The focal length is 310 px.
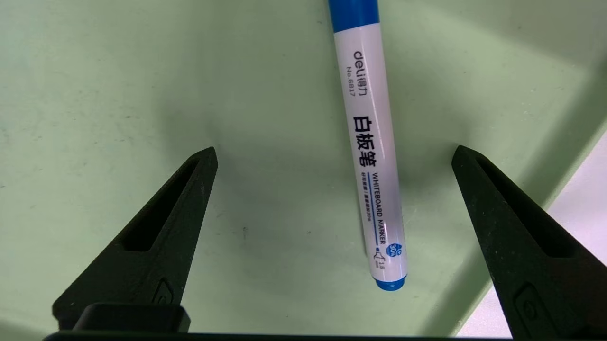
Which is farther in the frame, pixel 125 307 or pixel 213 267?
pixel 213 267

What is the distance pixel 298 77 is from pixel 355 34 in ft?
0.094

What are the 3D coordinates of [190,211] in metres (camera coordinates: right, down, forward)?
(-0.035, 0.012, 0.093)

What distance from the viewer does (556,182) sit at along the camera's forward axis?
0.119 metres

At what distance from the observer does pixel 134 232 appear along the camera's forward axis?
0.254 ft

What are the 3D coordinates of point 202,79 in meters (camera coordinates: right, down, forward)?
(-0.040, -0.036, 0.119)

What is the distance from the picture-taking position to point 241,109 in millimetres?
123

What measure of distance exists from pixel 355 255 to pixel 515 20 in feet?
0.365

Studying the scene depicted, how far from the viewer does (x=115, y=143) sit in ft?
0.430

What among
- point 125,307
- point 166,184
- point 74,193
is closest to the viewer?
point 125,307

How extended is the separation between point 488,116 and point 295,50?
7.8 centimetres

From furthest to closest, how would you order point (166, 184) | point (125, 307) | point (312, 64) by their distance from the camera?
1. point (312, 64)
2. point (166, 184)
3. point (125, 307)

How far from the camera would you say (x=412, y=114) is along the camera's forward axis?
12.0 centimetres

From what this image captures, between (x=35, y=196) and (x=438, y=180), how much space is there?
183 mm

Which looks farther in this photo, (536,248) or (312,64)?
(312,64)

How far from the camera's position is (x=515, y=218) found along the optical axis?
81mm

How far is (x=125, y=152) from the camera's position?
0.132 m

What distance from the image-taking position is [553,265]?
0.224 feet

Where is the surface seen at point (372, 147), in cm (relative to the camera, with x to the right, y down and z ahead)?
(2.4, -0.9, 10.9)

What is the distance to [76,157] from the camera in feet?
0.441

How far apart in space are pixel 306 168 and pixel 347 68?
1.79 inches

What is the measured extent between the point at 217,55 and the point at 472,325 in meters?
0.177

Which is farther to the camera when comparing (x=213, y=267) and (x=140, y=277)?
(x=213, y=267)
